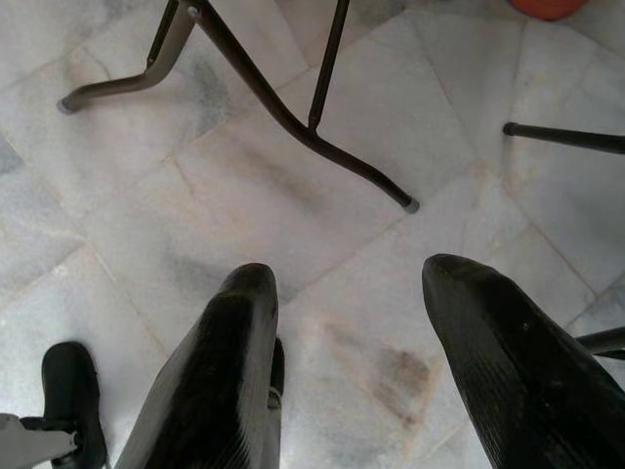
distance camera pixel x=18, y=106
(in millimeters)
Around 692mm.
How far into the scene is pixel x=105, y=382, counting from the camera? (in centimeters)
Around 62cm.
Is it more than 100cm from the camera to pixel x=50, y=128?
No.
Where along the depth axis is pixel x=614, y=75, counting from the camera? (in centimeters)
Around 82cm.
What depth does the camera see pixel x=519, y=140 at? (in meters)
Around 0.76m.
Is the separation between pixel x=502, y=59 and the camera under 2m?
Yes.
